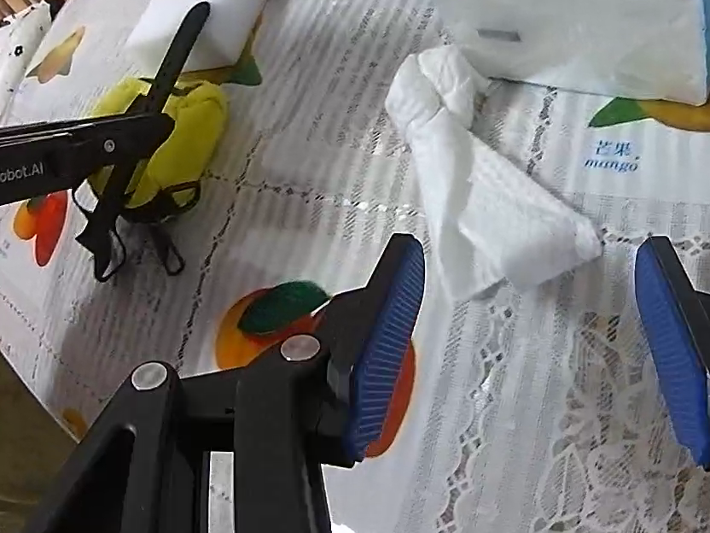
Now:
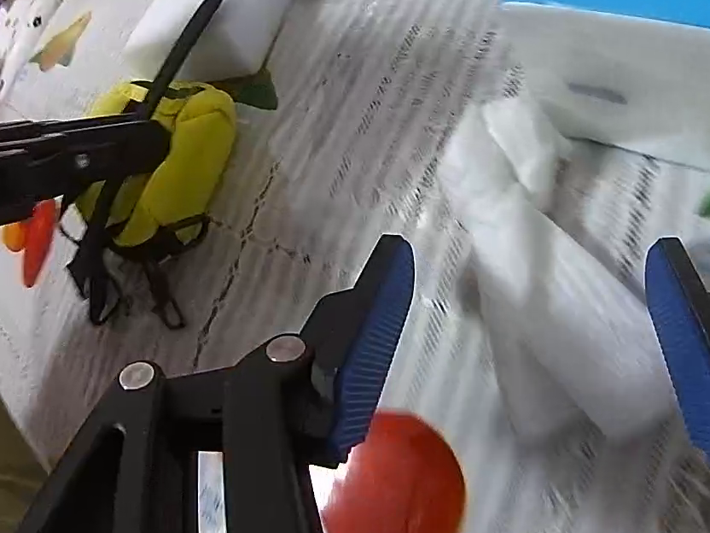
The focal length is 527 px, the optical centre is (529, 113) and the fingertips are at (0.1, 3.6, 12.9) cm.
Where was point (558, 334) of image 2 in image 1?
[481, 216]
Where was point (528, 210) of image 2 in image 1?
[452, 125]
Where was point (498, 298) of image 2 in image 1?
[433, 192]
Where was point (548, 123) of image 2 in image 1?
[467, 64]
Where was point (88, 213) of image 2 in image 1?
[100, 189]
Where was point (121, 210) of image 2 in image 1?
[132, 184]
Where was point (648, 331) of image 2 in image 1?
[550, 213]
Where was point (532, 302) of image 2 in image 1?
[459, 193]
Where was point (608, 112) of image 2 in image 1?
[512, 51]
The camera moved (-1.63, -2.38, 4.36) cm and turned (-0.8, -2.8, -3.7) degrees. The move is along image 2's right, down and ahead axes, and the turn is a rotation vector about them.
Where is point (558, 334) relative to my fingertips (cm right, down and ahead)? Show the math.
In image 1: (481, 216)
Lens distortion: too large to triangulate
Depth by eye ≈ 11.7 cm
Right of the camera ≈ 0.7 cm
Down from the camera ≈ 5.2 cm
Offset = (right, down, depth) − fingertips = (0.7, 5.2, 11.7) − (0.1, 3.6, 12.9) = (0.6, 1.6, -1.2) cm
Would the fingertips close on that exact spot? maybe
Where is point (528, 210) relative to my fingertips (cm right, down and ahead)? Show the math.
In image 1: (452, 125)
Lens distortion: small
Corrected for the turn = (452, 125) rotated by (0.8, 2.8, 3.7) degrees = (478, 113)
Shift in y = 113 − 210 = -97 px
Pixels from centre = 113 − 113 = 0 px
Depth = (focal length × move down − pixels from centre × move ahead) ÷ shift = (527 × (-2.38) − 0 × 4.36) ÷ (-97) = (-1254.26 − 0) ÷ (-97) = -1254.26 ÷ (-97) = 12.9 cm
Right of the camera = (x − centre x) × depth ÷ focal length = (528 − 529) × 12.9 ÷ 527 = 0.0 cm
Down from the camera = (y − centre y) × depth ÷ focal length = (210 − 113) × 12.9 ÷ 527 = 2.4 cm
Offset = (right, down, depth) − fingertips = (0.0, 2.4, 12.9) − (0.1, 3.6, 12.9) = (-0.1, -1.2, 0.0) cm
Would the fingertips close on that exact spot? maybe
